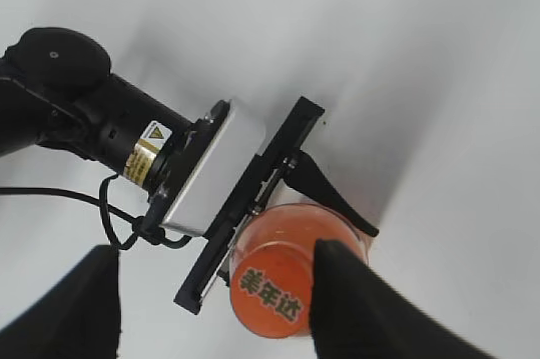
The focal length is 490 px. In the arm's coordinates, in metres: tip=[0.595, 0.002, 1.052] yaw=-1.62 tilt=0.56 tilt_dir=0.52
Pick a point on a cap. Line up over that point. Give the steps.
Cap: pixel (275, 290)
Going straight down, the gripper lands at: (277, 246)
Gap right in the picture ≈ -0.001 m
Gap up in the picture ≈ -0.017 m
Picture right, in the arm's axes = (cos(yaw), sin(yaw)) = (cos(-1.62), sin(-1.62)) = (-0.049, -0.999)
Picture up, in the arm's axes = (-sin(yaw), cos(yaw)) = (0.999, -0.049)
Move = gap right · picture right + gap up · picture up = -0.001 · (-0.049, -0.999) + (-0.017) · (0.999, -0.049) = (-0.017, 0.002) m
Goal = tip + move = (0.595, 0.002) + (-0.017, 0.002) = (0.578, 0.004) m
Distance to move = √((-0.017)² + 0.002²) = 0.017 m
Already lined up (within 0.02 m)? 0.017 < 0.02, so yes
